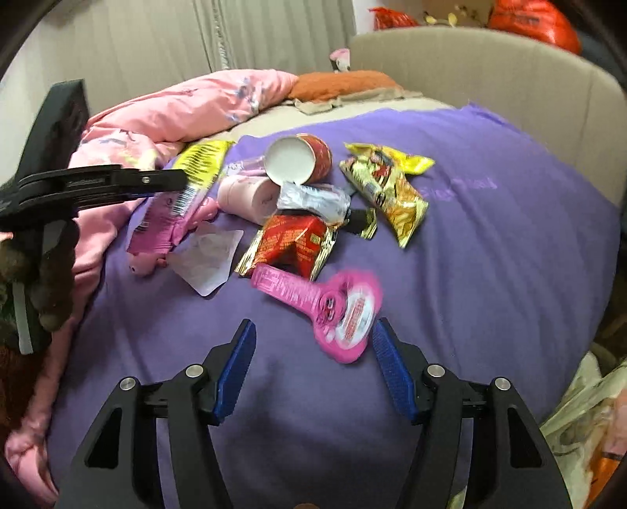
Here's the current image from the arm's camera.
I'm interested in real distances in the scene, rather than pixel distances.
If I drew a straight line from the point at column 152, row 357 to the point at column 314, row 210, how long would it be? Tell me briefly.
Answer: Straight line: 17 centimeters.
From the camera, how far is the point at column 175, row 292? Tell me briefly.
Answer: 20 centimeters, roughly.
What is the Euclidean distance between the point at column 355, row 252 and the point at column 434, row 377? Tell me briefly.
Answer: Approximately 14 centimeters.
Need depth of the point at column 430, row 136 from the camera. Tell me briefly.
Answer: Estimated at 37 centimeters.
